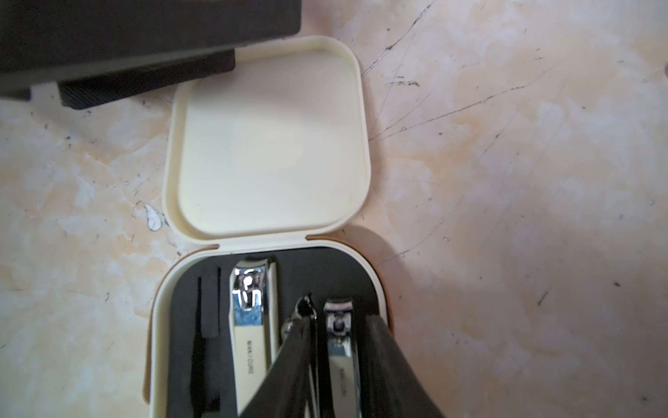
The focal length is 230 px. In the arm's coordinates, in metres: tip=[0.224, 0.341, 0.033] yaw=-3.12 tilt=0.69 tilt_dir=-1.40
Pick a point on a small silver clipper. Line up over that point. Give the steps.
Small silver clipper: at (341, 361)
Spot straight below the gripper: (336, 336)
Error right in the picture ≈ 0.002 m
Error up in the picture ≈ -0.009 m
Picture right, in the arm's axes = (cos(yaw), sin(yaw)) = (cos(-3.12), sin(-3.12)) = (-1.000, -0.022)
Picture up, in the arm's axes = (-sin(yaw), cos(yaw)) = (0.022, -1.000)
Move = error right × picture right + error up × picture up = 0.002 × (-1.000, -0.022) + (-0.009) × (0.022, -1.000) = (-0.002, 0.009) m
New position = tip + move = (0.224, 0.341) + (-0.002, 0.009) = (0.222, 0.350) m
Length of the move = √((-0.002)² + 0.009²) = 0.009 m
Lined up to begin with (within 0.02 m)? 0.009 < 0.02, so yes
